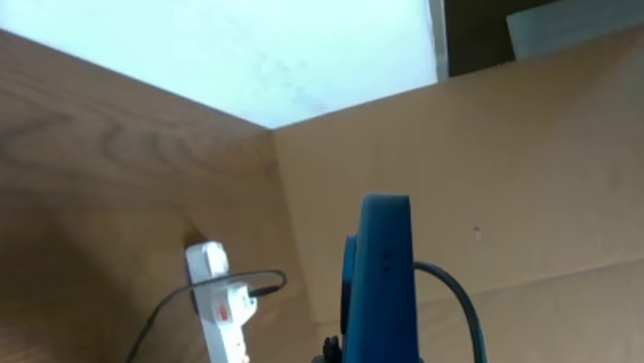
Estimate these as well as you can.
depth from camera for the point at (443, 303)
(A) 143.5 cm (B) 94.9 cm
B
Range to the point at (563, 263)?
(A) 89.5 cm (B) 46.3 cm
A
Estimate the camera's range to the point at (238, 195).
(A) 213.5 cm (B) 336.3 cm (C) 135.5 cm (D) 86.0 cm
D
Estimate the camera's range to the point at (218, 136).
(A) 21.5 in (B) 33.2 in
B
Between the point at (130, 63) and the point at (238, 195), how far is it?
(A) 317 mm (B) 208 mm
A
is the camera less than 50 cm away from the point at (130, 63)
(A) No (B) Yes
A
